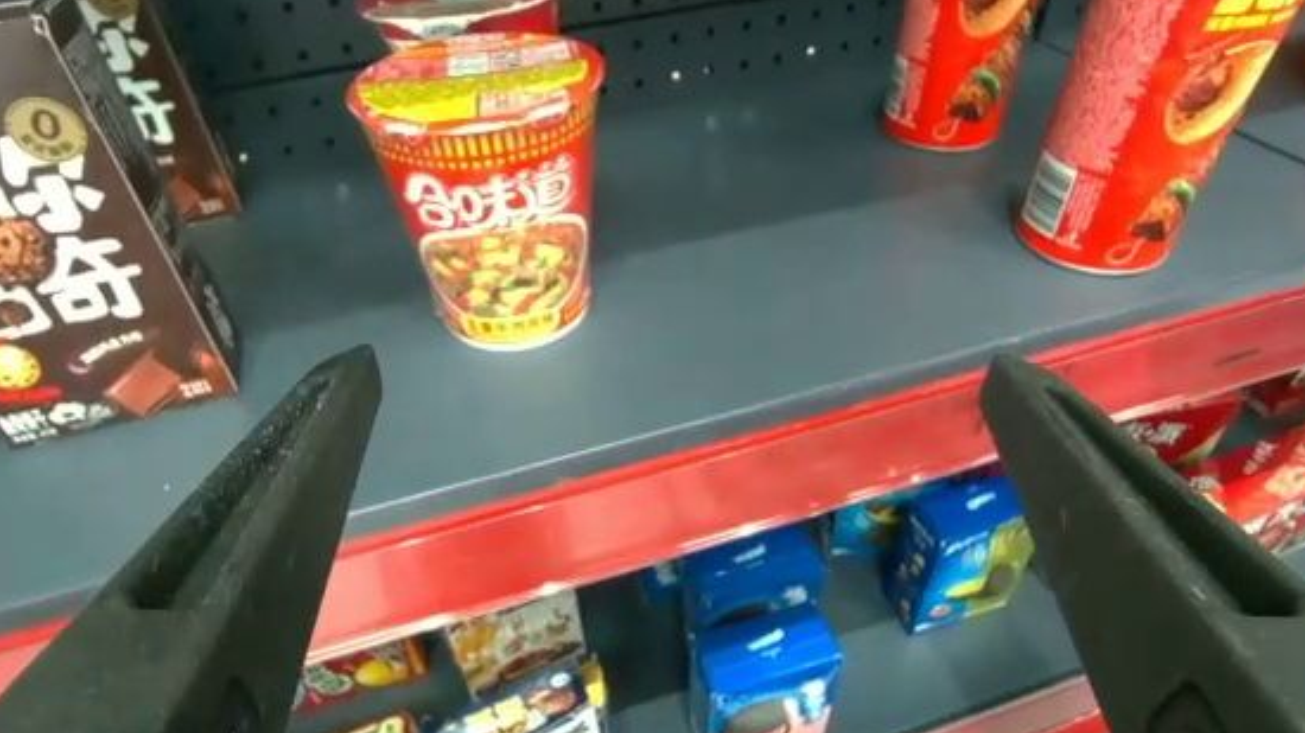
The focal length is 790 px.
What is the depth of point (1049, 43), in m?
0.571
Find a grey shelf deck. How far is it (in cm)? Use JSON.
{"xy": [817, 278], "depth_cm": 36.9}
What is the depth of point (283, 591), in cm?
8.9
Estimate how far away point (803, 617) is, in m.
0.564
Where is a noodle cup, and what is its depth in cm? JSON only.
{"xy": [473, 105], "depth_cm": 26.6}
